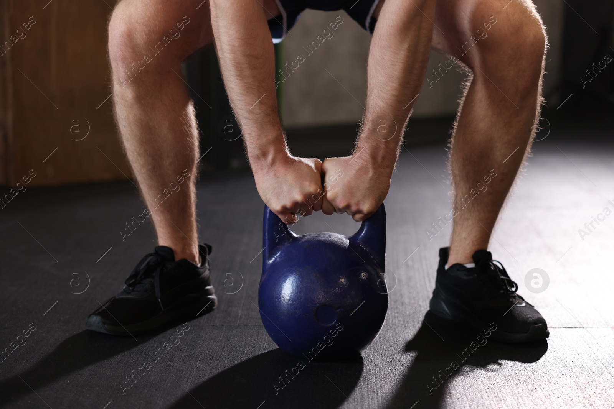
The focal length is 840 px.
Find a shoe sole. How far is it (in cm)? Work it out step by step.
Position in the image: (161, 319)
Edges: (86, 329), (217, 303)
Span in pixels = sqrt((217 - 86)^2 + (329 - 303)^2) = 134 px
True span ≈ 22.6 cm
Depth = focal length * true span / span in pixels = 840 * 22.6 / 134 = 141.7 cm
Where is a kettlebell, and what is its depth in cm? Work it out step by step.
Position in the image: (323, 289)
Edges: (309, 360), (334, 234)
Span in pixels = sqrt((334 - 309)^2 + (360 - 234)^2) = 128 px
True span ≈ 19.0 cm
Depth = focal length * true span / span in pixels = 840 * 19.0 / 128 = 124.7 cm
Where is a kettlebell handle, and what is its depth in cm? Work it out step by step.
Position in the image: (359, 238)
Edges: (262, 232), (385, 236)
Span in pixels = sqrt((385 - 262)^2 + (236 - 232)^2) = 123 px
True span ≈ 18.8 cm
Depth = focal length * true span / span in pixels = 840 * 18.8 / 123 = 128.4 cm
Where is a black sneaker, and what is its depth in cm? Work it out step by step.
Position in the image: (158, 295)
Edges: (88, 329), (208, 271)
Span in pixels = sqrt((208 - 88)^2 + (329 - 271)^2) = 133 px
True span ≈ 22.9 cm
Depth = focal length * true span / span in pixels = 840 * 22.9 / 133 = 144.6 cm
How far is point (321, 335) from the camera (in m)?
1.235
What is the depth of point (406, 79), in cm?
126.3
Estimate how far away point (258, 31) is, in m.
1.266
